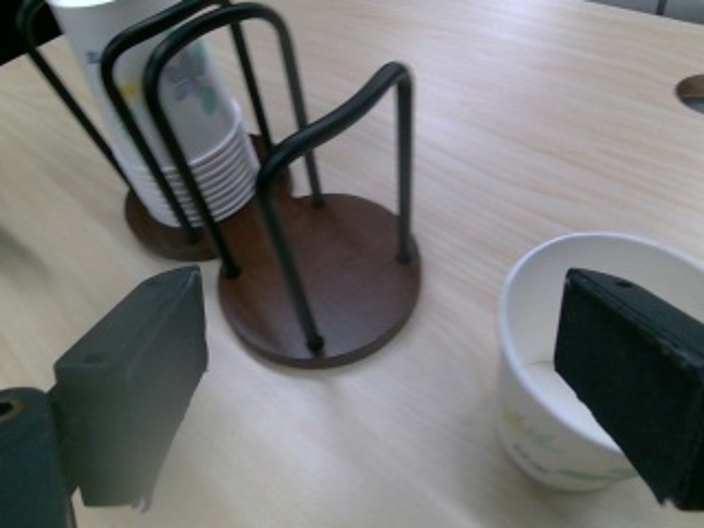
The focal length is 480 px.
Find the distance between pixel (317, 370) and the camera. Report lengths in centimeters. 23 cm.
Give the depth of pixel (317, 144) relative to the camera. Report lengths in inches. 5 in.
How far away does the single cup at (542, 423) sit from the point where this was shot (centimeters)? 14 cm.
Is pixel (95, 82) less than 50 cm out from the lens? Yep.
